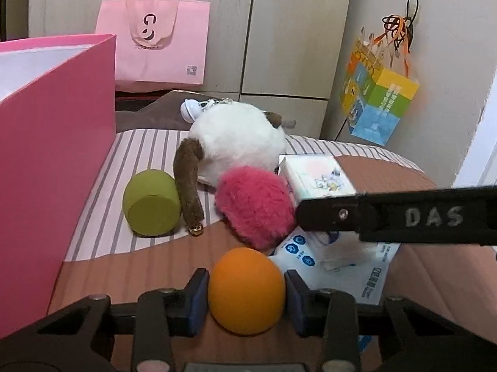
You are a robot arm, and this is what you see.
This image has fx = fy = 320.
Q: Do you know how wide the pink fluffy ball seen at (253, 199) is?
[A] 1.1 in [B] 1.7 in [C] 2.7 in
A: B
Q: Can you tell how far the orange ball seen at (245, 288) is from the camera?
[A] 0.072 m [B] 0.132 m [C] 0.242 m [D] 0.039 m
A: B
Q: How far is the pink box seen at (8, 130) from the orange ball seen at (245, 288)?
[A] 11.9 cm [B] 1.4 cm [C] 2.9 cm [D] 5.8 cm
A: A
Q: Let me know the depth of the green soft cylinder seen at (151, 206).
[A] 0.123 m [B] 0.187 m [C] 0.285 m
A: B
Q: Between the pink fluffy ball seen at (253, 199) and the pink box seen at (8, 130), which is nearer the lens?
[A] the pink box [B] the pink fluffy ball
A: A
